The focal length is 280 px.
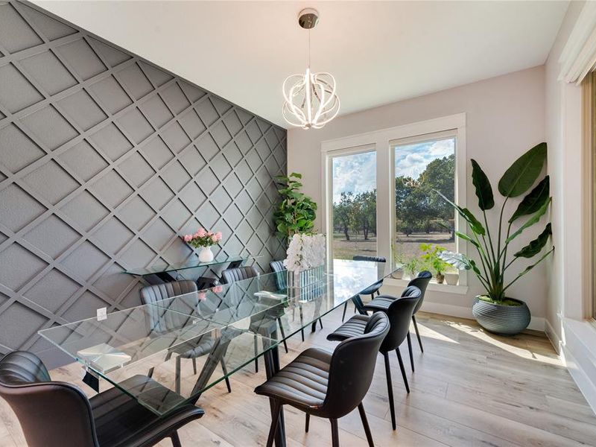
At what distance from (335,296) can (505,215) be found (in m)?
2.61

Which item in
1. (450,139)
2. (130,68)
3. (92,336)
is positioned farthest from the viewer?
(450,139)

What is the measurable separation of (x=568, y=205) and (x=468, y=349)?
1.57 metres

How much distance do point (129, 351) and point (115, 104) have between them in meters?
2.53

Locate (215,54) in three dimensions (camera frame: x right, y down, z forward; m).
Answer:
(-0.86, -1.75, 2.86)

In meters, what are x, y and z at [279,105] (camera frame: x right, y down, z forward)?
(-0.29, -1.76, 4.13)

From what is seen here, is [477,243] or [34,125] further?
[477,243]

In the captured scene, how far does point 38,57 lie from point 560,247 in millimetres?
4840

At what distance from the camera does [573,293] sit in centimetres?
233

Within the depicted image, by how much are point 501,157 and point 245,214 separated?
350 centimetres

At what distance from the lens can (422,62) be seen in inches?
120

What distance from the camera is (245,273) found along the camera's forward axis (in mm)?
3007

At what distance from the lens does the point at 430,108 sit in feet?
12.6

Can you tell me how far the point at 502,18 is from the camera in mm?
2420

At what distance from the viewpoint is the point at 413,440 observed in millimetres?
1632

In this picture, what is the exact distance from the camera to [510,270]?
3.35 meters

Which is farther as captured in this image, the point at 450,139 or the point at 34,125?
the point at 450,139

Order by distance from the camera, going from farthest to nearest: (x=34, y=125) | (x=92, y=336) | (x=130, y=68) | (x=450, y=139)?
1. (x=450, y=139)
2. (x=130, y=68)
3. (x=34, y=125)
4. (x=92, y=336)

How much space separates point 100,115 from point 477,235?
4.41 m

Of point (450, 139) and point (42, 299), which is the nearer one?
point (42, 299)

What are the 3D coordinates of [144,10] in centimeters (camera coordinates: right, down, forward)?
(-127, -176, 228)

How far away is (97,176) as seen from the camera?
2641 mm

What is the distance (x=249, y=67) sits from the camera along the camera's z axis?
3111 millimetres
